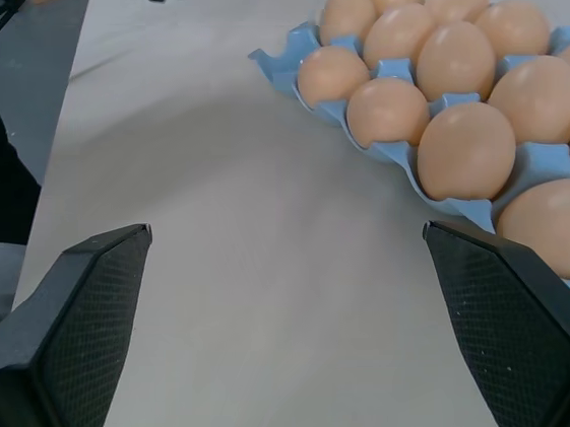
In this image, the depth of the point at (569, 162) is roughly 17.2 cm.
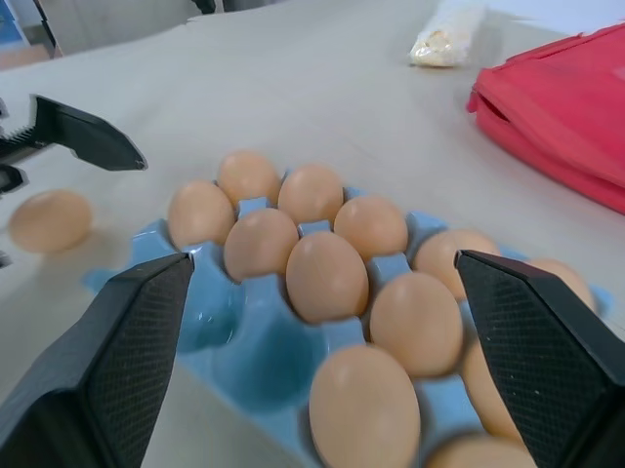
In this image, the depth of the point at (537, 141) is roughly 28.0 cm.
